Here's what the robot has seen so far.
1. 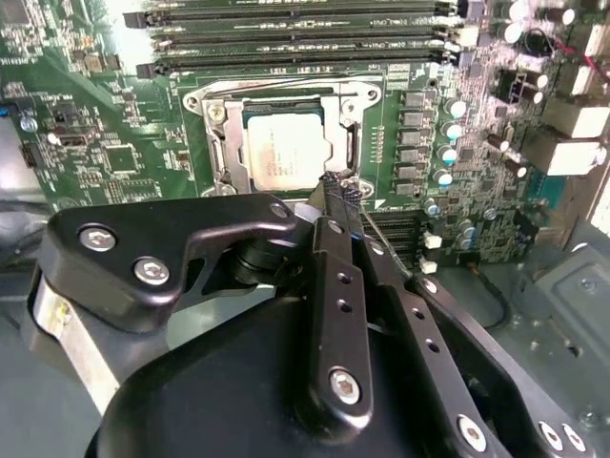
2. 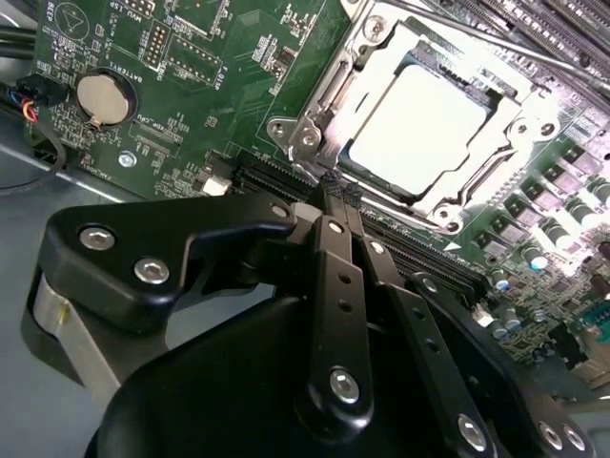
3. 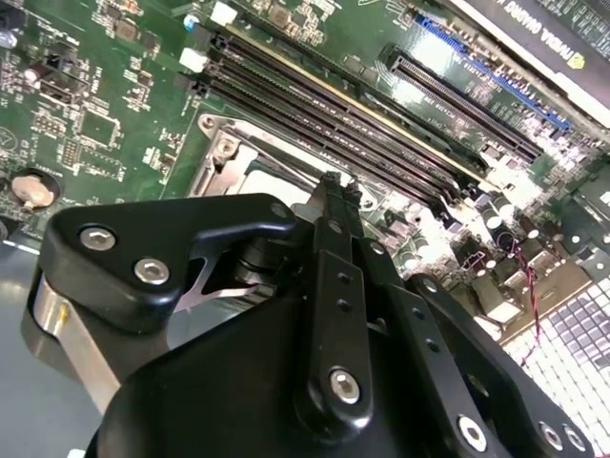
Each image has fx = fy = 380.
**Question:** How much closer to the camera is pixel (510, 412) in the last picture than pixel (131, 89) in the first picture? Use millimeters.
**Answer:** 110 millimeters

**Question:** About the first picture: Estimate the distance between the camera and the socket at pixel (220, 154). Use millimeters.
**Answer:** 205 millimeters

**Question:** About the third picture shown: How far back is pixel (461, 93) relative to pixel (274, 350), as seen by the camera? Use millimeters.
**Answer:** 92 millimeters

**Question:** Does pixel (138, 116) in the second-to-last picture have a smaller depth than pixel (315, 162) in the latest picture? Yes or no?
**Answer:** Yes

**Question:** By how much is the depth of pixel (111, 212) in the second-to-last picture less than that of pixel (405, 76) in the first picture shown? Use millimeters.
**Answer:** 113 millimeters

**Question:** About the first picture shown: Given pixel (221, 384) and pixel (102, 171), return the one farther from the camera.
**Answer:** Pixel (102, 171)

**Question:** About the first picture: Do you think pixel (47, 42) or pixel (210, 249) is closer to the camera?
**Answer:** Pixel (210, 249)

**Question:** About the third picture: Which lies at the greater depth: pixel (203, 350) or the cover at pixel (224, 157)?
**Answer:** The cover at pixel (224, 157)

